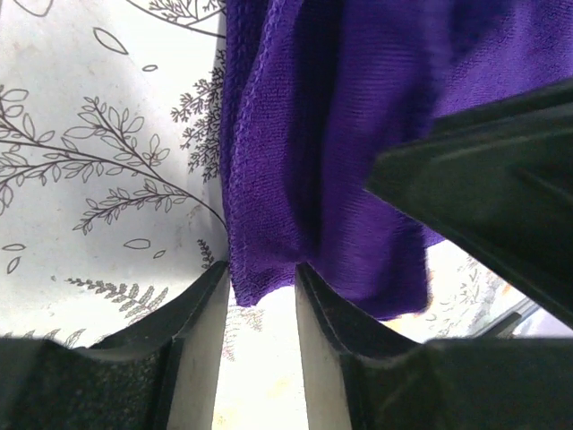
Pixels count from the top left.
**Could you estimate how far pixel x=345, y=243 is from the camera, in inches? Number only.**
5.5

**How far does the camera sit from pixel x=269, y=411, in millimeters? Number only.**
236

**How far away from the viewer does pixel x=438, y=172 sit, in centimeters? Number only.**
9.8

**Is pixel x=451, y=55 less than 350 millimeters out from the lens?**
yes

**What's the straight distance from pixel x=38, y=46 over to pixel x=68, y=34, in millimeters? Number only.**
7

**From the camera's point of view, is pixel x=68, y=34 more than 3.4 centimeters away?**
yes

